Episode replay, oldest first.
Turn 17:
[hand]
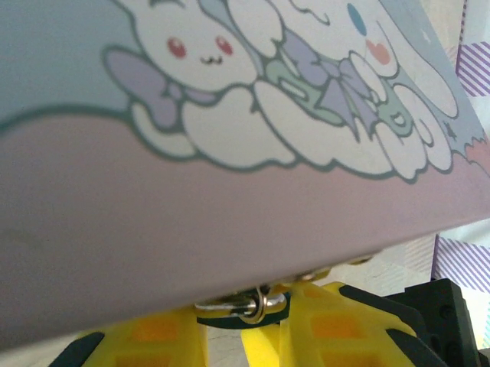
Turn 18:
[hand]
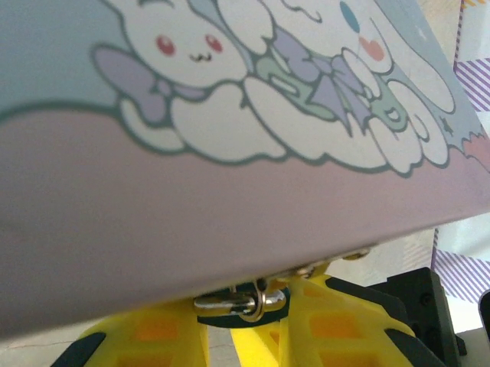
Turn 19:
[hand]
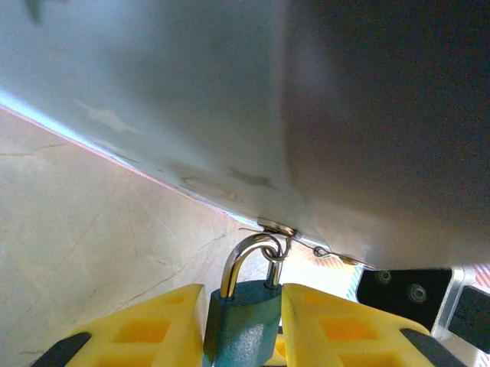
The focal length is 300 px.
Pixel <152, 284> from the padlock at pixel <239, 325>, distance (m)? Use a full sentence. The 3D distance between pixel <152, 284> and the padlock at pixel <239, 325> comes to 0.042 meters.
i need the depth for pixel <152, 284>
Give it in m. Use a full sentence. The image puts pixel <152, 284> at a depth of 0.113 meters.
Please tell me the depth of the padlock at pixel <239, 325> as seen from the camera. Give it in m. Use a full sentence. The padlock at pixel <239, 325> sits 0.087 meters from the camera.
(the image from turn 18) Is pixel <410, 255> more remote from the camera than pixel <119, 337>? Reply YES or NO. YES
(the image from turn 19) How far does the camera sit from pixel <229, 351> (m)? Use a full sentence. Looking through the camera, pixel <229, 351> is about 0.087 meters away.
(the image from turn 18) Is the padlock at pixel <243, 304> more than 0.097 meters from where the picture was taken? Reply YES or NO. NO
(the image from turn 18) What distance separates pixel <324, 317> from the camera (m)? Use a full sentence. From the lens, pixel <324, 317> is about 0.067 meters away.
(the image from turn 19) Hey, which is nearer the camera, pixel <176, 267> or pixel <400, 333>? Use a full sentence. Between pixel <176, 267> and pixel <400, 333>, the one more in the foreground is pixel <400, 333>.
